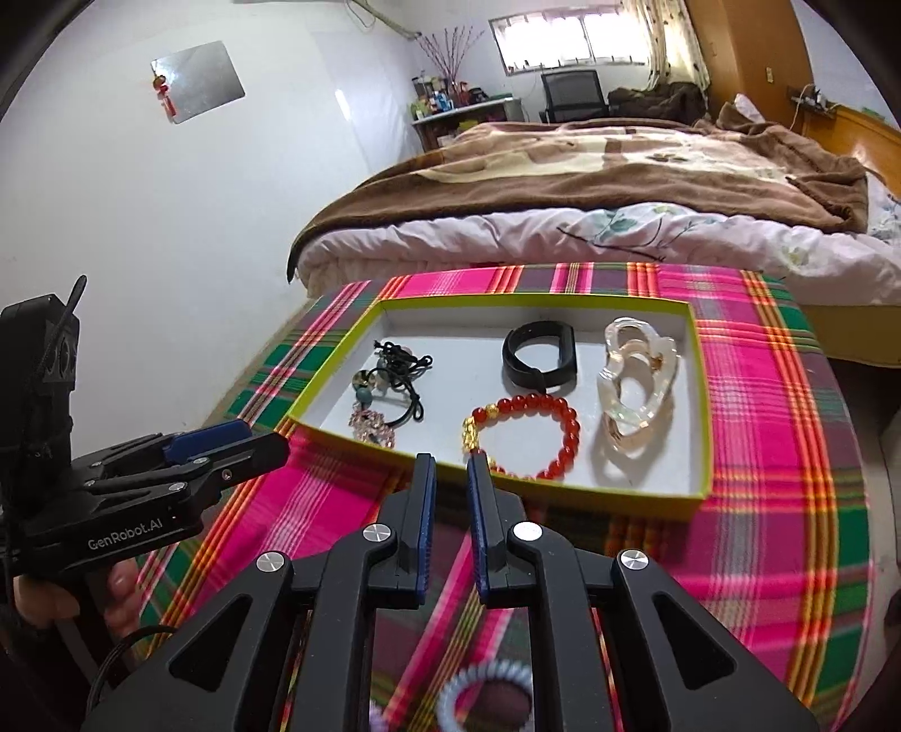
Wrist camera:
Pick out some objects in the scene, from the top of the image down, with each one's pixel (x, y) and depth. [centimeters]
- wooden desk: [428, 129], 214.9 cm
- shallow white box: [464, 335], 30.0 cm
- clear plastic hair claw: [660, 353], 17.7 cm
- black fitness band: [524, 376], 22.8 cm
- red bead bracelet: [532, 403], 22.1 cm

